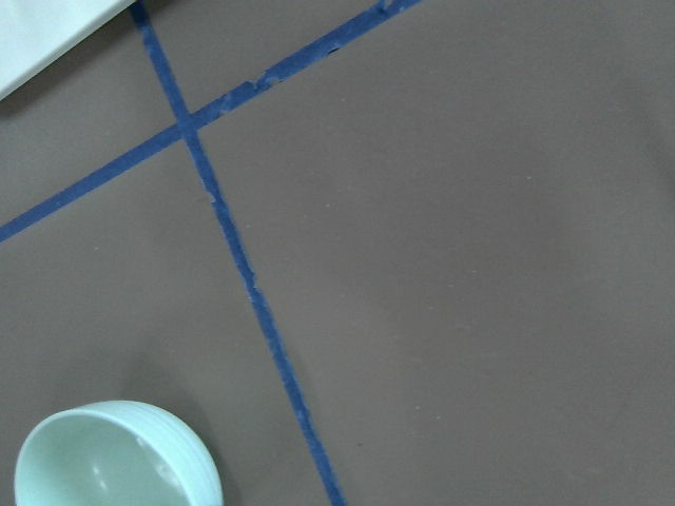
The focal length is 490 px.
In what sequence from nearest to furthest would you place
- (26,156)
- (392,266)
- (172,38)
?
1. (392,266)
2. (172,38)
3. (26,156)

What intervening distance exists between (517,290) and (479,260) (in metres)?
0.02

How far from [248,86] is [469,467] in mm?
245

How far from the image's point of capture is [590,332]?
23.9 centimetres

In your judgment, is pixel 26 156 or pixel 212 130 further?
pixel 26 156

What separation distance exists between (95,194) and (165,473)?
190 millimetres

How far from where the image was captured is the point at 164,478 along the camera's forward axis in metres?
0.32

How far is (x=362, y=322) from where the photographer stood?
27.5cm

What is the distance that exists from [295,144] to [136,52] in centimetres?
11.9

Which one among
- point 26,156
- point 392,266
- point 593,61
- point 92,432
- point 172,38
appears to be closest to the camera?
point 593,61

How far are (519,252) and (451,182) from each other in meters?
0.05

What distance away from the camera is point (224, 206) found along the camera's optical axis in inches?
11.49

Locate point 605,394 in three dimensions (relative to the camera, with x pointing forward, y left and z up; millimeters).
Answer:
(241, -132, -71)

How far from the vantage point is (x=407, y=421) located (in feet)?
0.90

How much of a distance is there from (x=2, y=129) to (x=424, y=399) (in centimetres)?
33.4

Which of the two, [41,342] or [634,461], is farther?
[41,342]

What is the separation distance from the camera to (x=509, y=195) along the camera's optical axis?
9.50 inches

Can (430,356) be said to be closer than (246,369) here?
Yes

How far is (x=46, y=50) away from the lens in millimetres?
306

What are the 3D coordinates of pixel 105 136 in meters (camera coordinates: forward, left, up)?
(0.311, 0.149, 0.073)

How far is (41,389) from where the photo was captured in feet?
1.18

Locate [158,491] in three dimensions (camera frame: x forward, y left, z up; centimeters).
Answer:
(32.4, 12.0, -16.0)

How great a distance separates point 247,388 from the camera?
30.5 cm
